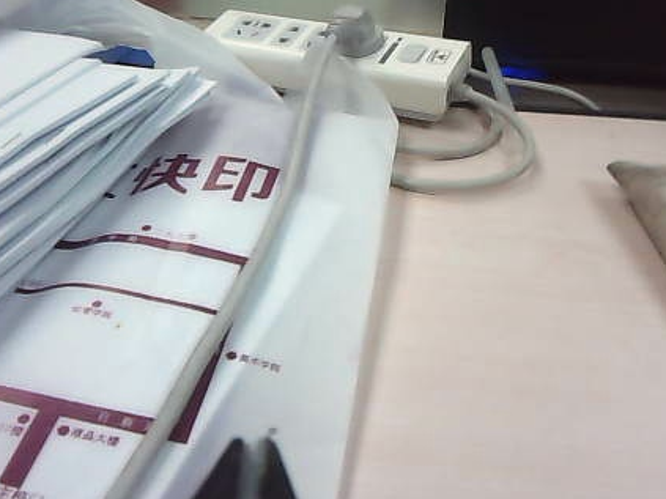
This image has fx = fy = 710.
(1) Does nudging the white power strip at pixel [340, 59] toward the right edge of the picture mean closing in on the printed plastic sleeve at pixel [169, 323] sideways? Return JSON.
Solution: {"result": "no"}
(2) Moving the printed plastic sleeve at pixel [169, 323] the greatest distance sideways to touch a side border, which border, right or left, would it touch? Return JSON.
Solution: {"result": "right"}
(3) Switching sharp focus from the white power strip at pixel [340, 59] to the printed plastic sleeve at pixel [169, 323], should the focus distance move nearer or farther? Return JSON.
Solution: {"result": "nearer"}
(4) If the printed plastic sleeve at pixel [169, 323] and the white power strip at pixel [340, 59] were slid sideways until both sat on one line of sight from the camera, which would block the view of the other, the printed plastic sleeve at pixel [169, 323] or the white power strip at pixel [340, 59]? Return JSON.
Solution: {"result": "the printed plastic sleeve"}
